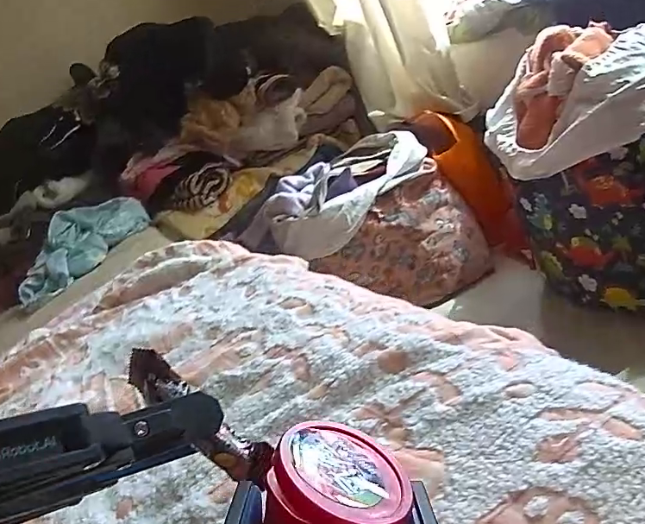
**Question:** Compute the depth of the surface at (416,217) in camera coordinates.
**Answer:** 1.36 m

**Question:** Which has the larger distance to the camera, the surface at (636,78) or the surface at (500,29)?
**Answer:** The surface at (500,29)

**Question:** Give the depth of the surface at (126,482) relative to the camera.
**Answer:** 0.30 m

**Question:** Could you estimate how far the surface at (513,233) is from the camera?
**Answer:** 1.51 m

